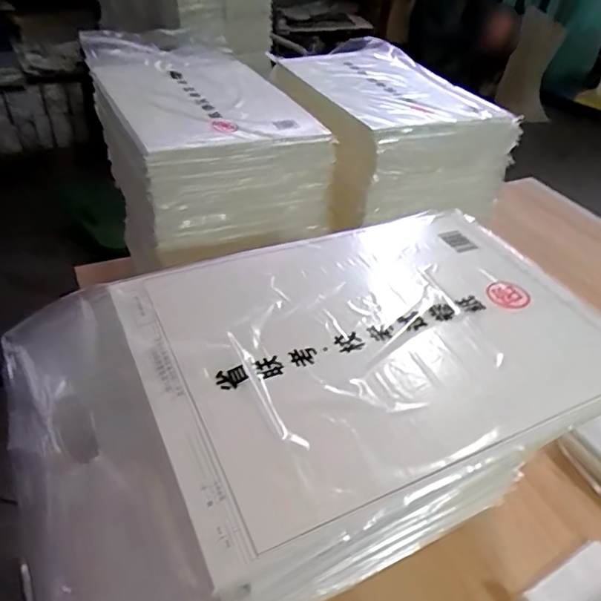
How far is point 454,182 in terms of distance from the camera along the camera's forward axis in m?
0.889

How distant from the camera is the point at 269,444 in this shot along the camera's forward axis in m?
0.342

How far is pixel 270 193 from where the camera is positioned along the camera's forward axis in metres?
0.774

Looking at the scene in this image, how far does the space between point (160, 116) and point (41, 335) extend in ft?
1.664

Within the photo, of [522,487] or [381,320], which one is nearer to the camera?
[381,320]

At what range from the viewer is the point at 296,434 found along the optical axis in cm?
35.0

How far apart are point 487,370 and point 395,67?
81.5 cm

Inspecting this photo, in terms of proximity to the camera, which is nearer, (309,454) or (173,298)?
(309,454)

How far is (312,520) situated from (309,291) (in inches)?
7.91

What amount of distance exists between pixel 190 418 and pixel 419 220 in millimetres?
346

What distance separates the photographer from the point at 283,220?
2.677ft

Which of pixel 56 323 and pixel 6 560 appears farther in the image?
pixel 6 560

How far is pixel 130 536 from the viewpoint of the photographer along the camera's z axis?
306 mm

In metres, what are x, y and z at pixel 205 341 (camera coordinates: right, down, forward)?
(-0.072, 0.031, 0.400)

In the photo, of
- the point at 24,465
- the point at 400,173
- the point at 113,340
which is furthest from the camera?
the point at 400,173

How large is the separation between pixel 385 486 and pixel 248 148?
0.524 meters

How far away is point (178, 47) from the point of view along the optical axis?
3.377 feet

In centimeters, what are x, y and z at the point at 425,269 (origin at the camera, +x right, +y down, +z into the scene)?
(11.7, -2.9, 49.9)

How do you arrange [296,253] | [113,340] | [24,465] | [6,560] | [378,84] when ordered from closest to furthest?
1. [24,465]
2. [113,340]
3. [296,253]
4. [378,84]
5. [6,560]

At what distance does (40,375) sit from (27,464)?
0.083 meters

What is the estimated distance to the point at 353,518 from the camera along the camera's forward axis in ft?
1.023

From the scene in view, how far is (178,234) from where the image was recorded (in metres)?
0.738

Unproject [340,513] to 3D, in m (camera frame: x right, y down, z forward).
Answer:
(0.023, 0.125, 0.310)
